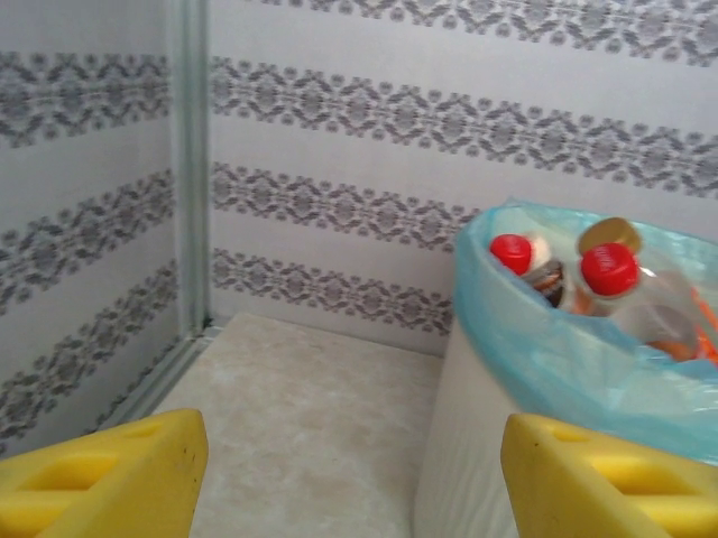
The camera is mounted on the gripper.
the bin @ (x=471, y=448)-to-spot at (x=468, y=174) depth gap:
264mm.
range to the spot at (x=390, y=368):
637mm.
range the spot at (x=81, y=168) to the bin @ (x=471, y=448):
428mm.
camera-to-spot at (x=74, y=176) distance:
418mm.
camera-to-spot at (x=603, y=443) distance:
75mm.
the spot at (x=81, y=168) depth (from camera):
424mm.
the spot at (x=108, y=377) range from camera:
535mm.
